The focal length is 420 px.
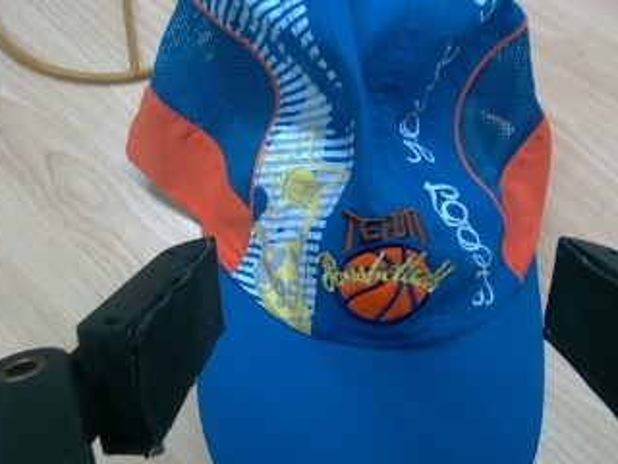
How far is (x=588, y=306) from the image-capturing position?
3.11 inches

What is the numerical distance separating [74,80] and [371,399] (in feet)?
0.764

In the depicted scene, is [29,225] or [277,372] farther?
[29,225]

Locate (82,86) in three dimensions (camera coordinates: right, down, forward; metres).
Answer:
(-0.126, -0.082, 0.246)

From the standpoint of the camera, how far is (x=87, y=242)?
0.208 metres

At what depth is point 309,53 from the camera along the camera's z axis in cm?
12.4

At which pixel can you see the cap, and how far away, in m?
(365, 194), 0.128 m

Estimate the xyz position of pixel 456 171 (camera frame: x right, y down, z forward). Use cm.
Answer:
(5.8, -2.4, 15.9)

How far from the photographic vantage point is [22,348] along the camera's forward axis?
188mm

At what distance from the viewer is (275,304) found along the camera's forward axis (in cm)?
16.1

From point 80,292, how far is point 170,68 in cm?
10.7

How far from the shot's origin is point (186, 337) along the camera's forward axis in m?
0.083

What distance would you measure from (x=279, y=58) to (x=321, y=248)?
0.063 metres

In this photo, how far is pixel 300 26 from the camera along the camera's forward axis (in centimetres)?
12.1

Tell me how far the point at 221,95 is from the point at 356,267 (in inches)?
3.67

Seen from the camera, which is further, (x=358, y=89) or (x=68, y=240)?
(x=68, y=240)

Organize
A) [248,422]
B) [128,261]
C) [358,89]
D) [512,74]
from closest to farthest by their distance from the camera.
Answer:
1. [358,89]
2. [248,422]
3. [512,74]
4. [128,261]

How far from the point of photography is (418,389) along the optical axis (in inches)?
5.68
